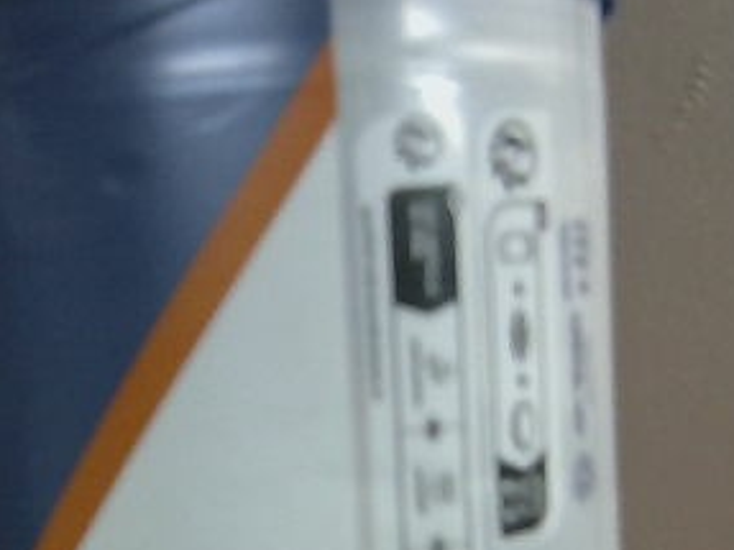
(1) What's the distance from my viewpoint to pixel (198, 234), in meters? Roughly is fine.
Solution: Roughly 0.09 meters.
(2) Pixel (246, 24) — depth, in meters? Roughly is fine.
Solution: It's roughly 0.09 meters from the lens.
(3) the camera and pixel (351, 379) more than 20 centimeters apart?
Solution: No.
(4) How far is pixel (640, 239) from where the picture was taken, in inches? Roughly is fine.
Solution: Close to 7 inches.
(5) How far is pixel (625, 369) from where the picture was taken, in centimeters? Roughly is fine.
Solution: Looks like 19 centimeters.
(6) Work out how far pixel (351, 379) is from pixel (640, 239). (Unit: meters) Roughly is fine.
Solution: Estimated: 0.10 meters.
